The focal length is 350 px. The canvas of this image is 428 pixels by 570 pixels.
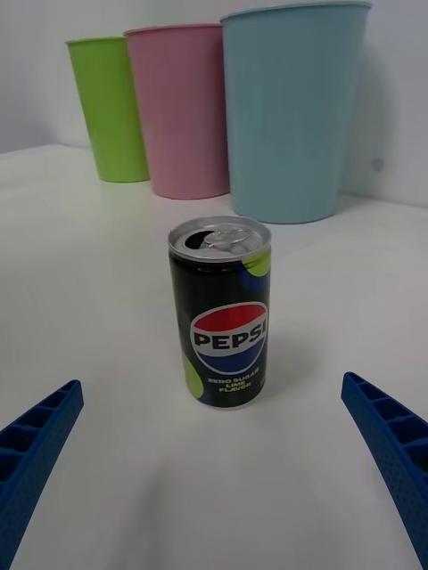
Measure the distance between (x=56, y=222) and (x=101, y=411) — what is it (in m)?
0.36

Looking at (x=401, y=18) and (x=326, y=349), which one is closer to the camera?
(x=326, y=349)

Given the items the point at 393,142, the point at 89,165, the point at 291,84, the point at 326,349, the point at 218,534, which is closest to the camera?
the point at 218,534

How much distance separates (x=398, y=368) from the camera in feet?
0.75

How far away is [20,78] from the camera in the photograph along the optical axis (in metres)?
0.96

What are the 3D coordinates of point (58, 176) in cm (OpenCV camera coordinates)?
(-31.1, -22.7, 71.2)

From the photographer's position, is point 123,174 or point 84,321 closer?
point 84,321

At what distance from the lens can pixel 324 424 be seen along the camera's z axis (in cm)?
19.7

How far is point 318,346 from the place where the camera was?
0.25m

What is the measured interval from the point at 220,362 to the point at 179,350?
75mm

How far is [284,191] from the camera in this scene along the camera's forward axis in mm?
422

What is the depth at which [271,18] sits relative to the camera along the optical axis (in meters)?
0.33

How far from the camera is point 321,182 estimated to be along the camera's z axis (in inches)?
16.48

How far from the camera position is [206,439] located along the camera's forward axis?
7.59 inches

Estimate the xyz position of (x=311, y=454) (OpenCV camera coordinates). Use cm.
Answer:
(5.3, 8.8, 18.2)

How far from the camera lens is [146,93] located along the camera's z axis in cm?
48.0

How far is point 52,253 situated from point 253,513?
351mm

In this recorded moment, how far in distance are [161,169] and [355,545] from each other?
0.50 metres

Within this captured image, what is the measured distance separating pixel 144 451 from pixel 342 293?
20.9 cm

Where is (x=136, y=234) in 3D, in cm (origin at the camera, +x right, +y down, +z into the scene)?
(-9.2, -6.6, 43.8)

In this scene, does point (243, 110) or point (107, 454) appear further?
point (243, 110)

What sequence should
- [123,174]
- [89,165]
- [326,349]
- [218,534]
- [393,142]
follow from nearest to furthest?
[218,534] → [326,349] → [393,142] → [123,174] → [89,165]

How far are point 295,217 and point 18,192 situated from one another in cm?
50.2
